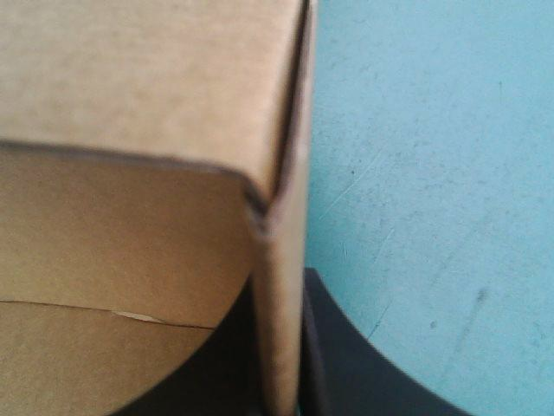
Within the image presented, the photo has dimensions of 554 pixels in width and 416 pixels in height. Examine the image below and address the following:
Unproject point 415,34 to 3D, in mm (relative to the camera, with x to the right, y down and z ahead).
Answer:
(98, -108, 302)

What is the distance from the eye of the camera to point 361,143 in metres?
0.30

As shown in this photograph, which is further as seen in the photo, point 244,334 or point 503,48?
point 503,48

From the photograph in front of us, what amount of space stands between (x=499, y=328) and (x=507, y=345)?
12 mm

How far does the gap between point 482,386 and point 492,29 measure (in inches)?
9.50

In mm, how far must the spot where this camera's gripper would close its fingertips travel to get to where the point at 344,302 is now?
187

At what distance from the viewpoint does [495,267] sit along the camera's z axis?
0.950 ft

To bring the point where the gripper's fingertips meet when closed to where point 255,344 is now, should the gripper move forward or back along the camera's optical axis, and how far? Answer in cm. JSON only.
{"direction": "back", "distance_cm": 4.0}

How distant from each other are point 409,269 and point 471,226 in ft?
0.17

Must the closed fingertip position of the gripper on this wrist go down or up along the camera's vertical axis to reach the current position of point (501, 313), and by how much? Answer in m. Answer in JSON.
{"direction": "down", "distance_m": 0.051}

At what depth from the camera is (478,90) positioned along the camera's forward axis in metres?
0.30

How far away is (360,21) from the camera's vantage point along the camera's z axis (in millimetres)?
306

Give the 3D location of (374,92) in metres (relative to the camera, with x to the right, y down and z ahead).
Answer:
(0.069, -0.067, 0.303)

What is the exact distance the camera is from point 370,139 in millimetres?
301

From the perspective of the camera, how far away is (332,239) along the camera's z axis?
30.1cm

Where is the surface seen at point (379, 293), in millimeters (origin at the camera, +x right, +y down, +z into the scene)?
(71, 73, 296)

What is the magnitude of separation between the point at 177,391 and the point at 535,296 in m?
0.29

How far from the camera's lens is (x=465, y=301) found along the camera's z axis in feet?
0.95

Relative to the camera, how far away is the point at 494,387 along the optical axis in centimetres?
28.5

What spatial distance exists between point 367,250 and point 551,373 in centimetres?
14.2

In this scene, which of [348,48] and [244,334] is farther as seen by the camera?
[348,48]

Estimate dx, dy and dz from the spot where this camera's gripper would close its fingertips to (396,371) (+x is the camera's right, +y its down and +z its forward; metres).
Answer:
(0.019, -0.001, -0.050)

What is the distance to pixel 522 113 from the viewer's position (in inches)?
11.54

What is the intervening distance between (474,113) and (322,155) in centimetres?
10.7
